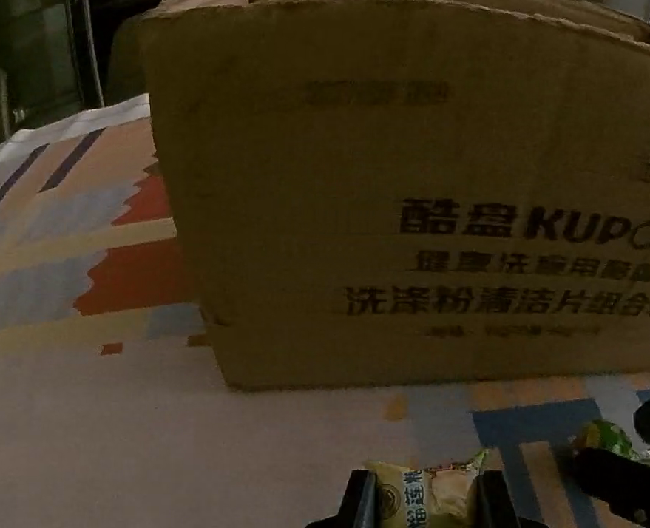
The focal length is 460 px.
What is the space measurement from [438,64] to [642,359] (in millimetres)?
171

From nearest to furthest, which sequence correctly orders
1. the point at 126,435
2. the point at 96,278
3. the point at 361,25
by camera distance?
the point at 361,25, the point at 126,435, the point at 96,278

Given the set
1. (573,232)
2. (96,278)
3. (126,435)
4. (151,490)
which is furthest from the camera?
(96,278)

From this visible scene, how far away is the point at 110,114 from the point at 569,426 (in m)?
0.596

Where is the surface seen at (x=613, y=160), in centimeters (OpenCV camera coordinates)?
(7.8, -3.4, 10.9)

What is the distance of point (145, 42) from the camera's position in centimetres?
9.6

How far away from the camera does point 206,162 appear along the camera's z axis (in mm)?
118

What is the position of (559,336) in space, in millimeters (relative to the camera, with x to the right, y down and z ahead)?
(93, 26, 162)

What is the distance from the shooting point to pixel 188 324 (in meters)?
0.228

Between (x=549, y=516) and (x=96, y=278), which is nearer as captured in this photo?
(x=549, y=516)

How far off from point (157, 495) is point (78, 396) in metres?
0.075

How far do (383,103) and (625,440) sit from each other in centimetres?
14.6

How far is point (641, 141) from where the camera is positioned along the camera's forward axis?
0.339 ft

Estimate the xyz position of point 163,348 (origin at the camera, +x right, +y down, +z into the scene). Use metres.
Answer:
(-0.082, 0.038, 0.216)

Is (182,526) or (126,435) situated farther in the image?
(126,435)

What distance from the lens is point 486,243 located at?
0.133 m

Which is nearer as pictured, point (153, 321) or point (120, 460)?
point (120, 460)

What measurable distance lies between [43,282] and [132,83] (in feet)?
1.581

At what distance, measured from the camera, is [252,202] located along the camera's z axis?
127mm

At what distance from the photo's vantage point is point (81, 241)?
302mm

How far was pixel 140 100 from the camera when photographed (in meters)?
0.543

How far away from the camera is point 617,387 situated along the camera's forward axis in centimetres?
17.9

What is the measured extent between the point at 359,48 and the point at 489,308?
0.100m
